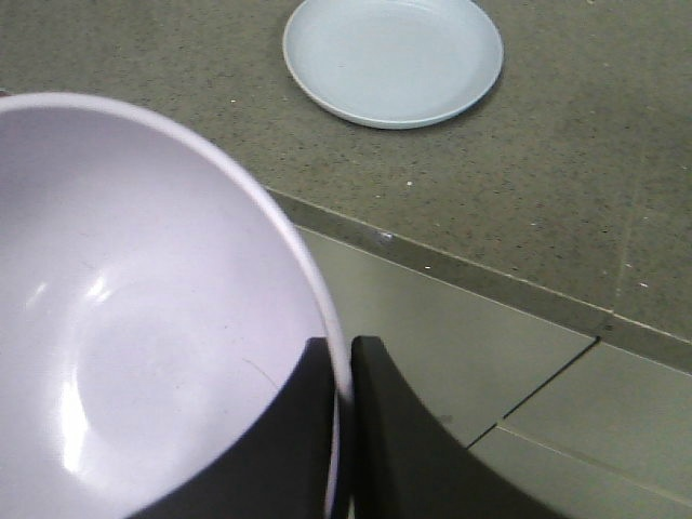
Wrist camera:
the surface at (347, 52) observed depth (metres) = 0.570
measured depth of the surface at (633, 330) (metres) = 0.434
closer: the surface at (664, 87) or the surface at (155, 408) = surface at (155, 408)
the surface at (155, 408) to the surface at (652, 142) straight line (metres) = 0.530
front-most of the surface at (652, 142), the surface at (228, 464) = surface at (228, 464)
